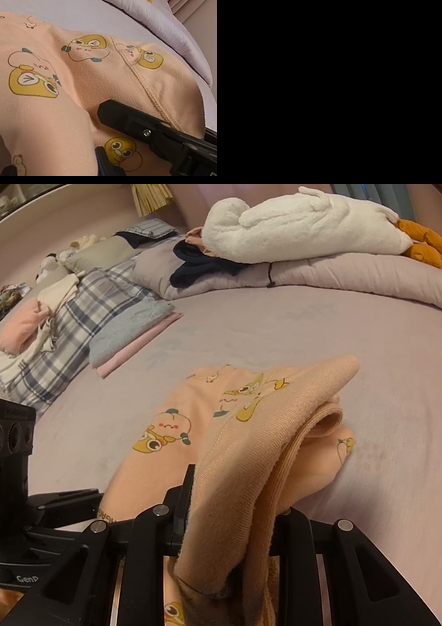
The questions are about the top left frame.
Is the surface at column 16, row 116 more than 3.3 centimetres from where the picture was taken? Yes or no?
Yes.
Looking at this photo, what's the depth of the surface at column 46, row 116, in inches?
3.1 inches.
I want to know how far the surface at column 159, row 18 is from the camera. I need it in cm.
53.6 centimetres.
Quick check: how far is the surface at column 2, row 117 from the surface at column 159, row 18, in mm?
566 millimetres.
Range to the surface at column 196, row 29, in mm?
1385 millimetres.
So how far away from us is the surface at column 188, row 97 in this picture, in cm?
12.1 centimetres.
